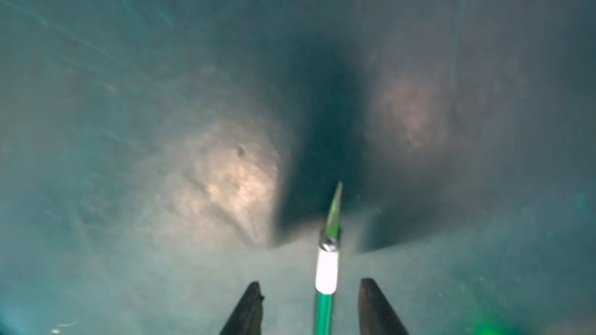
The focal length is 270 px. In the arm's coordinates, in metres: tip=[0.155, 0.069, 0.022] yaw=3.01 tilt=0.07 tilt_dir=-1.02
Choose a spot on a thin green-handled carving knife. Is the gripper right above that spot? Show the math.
Thin green-handled carving knife: at (322, 313)
Going straight down, the gripper lands at: (309, 260)
Offset right in the picture ≈ 0.006 m
Offset up in the picture ≈ -0.025 m
Picture right, in the arm's axes = (cos(yaw), sin(yaw)) = (cos(3.01), sin(3.01)) = (-0.991, 0.131)
Picture up, in the arm's axes = (-sin(yaw), cos(yaw)) = (-0.131, -0.991)
Move = offset right · picture right + offset up · picture up = 0.006 · (-0.991, 0.131) + (-0.025) · (-0.131, -0.991) = (-0.003, 0.026) m
Target = tip + move = (0.155, 0.069) + (-0.003, 0.026) = (0.152, 0.095) m
Distance to move = √((-0.003)² + 0.026²) = 0.026 m
Lined up (within 0.02 m)? 0.026 ≥ 0.02, so no
